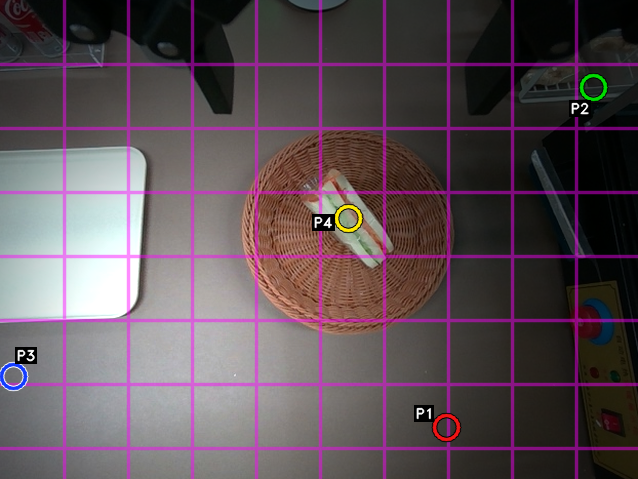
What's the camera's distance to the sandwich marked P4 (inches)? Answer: 20.1
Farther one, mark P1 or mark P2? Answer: mark P2
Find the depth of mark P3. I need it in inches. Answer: 21.4
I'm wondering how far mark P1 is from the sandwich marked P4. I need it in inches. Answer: 12.4
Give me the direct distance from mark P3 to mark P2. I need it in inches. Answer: 38.4
